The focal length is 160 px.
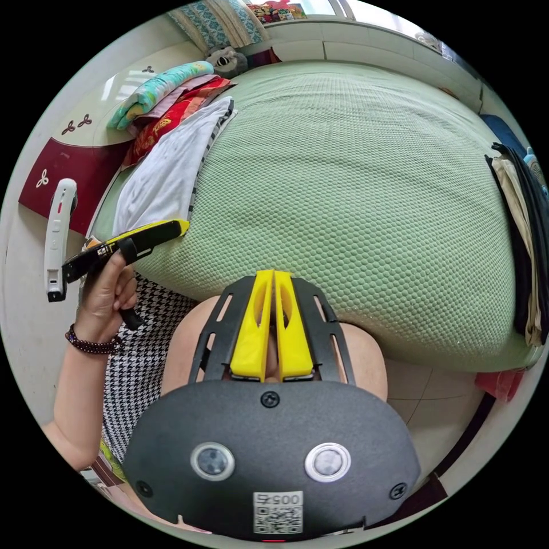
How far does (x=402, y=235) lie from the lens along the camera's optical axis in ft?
0.443

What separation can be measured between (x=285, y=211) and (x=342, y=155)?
125 millimetres

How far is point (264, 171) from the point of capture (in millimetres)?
205

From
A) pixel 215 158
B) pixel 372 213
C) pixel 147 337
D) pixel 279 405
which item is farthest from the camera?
pixel 147 337

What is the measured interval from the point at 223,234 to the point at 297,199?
0.352ft

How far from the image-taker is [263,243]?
7.35 inches

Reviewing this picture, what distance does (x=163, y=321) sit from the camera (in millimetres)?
504

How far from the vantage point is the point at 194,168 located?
222mm

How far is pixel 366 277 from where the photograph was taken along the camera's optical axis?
0.142m

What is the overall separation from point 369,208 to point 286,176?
0.376 ft

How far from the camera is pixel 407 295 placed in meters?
0.125

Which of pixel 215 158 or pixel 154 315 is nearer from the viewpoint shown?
pixel 215 158

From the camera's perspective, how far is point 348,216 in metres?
0.157

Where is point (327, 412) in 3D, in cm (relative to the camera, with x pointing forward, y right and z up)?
(3.9, 1.7, -4.5)

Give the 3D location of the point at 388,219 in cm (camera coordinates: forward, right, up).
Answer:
(14.3, 12.3, 6.2)

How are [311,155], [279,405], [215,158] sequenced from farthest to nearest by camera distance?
[215,158] > [311,155] > [279,405]

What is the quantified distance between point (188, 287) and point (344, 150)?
323mm

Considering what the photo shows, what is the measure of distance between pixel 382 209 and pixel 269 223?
0.448 feet

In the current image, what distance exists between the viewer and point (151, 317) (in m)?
0.459

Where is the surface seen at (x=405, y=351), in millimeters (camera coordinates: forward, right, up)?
(144, 158, -92)

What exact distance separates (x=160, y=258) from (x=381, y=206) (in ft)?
1.155

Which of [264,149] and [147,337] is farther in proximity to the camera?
[147,337]

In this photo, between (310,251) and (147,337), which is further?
(147,337)
